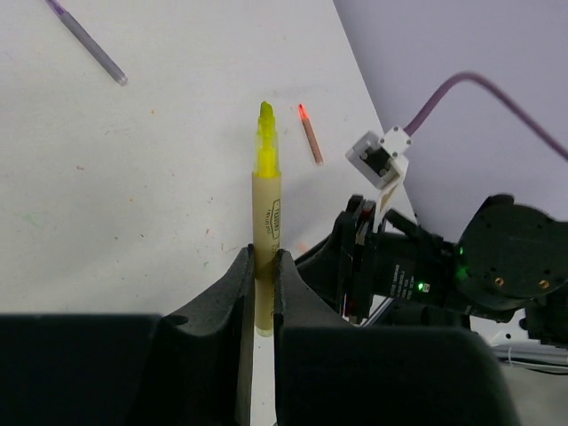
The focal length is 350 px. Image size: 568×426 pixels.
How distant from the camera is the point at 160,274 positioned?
0.366 meters

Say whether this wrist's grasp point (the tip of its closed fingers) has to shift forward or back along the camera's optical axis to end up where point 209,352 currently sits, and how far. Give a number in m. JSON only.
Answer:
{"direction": "back", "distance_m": 0.093}

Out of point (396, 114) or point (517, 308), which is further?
point (396, 114)

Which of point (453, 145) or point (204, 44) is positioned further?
point (453, 145)

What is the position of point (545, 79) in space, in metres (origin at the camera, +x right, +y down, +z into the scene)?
(0.455, -0.235, 0.595)

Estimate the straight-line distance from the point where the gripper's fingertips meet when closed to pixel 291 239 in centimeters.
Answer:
35.7

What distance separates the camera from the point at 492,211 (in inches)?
8.84

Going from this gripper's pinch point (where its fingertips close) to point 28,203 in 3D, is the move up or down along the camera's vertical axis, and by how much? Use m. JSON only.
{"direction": "up", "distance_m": 0.028}

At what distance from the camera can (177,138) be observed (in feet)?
1.357

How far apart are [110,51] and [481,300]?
16.97 inches

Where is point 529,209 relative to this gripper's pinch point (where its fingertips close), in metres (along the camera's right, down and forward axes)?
(0.161, -0.022, 0.067)

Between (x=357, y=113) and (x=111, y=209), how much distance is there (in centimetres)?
51.9

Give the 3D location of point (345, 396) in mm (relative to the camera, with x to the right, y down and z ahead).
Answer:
(6, 16, 31)

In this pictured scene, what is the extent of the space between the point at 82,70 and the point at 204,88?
0.476 ft

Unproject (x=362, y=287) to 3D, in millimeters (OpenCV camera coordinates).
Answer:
(65, 58, 282)

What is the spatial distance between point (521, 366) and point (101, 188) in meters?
0.932

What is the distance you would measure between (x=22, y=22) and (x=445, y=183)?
2.487 ft

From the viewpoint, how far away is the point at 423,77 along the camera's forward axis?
0.721m

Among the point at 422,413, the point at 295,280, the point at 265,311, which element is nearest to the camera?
the point at 422,413

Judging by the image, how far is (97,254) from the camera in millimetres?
329

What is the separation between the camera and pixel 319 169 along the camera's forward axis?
1.908 ft

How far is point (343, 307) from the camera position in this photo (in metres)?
0.298

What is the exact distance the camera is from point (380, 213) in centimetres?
29.2

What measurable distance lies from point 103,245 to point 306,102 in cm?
40.5

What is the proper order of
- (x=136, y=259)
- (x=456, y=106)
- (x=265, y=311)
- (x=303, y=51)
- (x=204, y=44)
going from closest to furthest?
1. (x=265, y=311)
2. (x=136, y=259)
3. (x=204, y=44)
4. (x=303, y=51)
5. (x=456, y=106)

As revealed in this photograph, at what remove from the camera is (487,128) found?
0.677 meters

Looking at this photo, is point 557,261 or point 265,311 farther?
point 557,261
